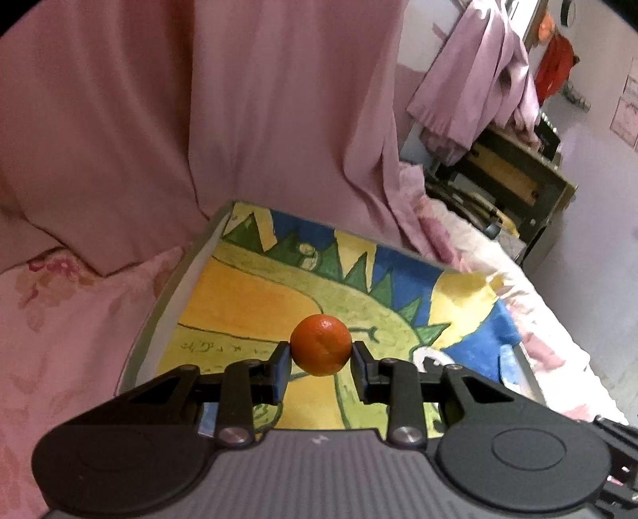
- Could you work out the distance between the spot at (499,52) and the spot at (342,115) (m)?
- Best guess: 0.541 m.
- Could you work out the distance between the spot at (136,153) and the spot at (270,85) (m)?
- Best guess: 0.181 m.
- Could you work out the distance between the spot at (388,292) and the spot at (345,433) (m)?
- Best guess: 0.275 m.
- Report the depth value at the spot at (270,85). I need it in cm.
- The depth is 31.0 cm.
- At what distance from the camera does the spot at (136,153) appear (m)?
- Somewhere near 0.255 m.
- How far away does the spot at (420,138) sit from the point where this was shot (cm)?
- Close to 67.5 cm.
